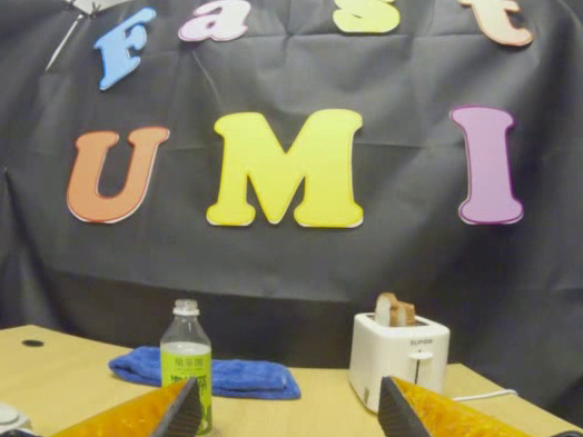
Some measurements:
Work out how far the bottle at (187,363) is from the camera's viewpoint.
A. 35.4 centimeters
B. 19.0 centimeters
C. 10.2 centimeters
A

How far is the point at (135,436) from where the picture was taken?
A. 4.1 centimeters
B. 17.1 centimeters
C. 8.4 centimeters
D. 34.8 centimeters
C

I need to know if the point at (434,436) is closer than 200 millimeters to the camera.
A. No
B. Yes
B

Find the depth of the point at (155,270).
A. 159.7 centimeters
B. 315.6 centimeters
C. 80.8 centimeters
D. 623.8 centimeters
C

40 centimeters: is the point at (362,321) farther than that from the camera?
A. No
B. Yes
B

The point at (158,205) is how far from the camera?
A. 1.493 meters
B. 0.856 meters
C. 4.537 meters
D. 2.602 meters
B

